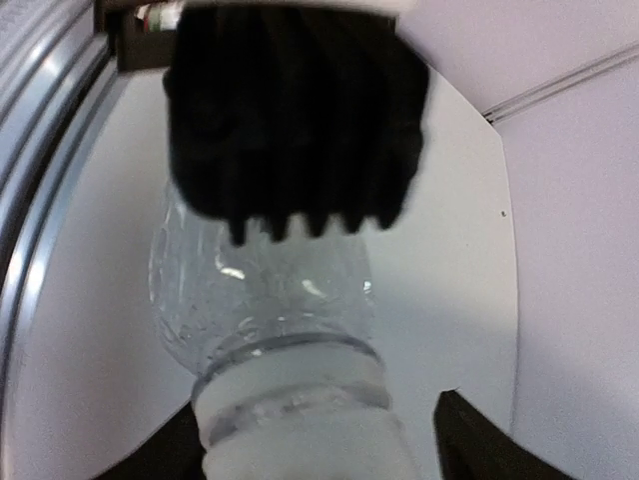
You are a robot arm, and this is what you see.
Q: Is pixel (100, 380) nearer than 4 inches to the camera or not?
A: No
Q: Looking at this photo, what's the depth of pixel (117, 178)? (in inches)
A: Roughly 8.9 inches from the viewpoint.
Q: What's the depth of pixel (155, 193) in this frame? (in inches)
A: About 9.6 inches.
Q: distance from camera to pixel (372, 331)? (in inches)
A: 13.6 inches.
